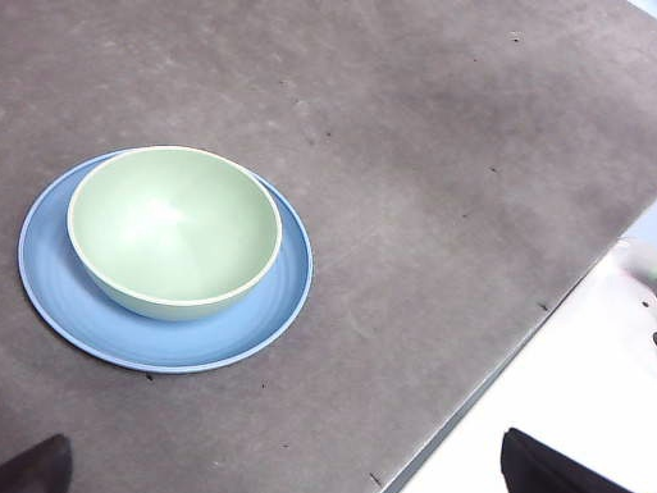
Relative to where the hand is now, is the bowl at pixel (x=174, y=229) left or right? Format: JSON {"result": "left"}
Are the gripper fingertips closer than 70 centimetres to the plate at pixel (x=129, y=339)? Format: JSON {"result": true}
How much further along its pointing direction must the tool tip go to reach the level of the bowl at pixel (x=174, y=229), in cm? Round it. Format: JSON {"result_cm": 33}
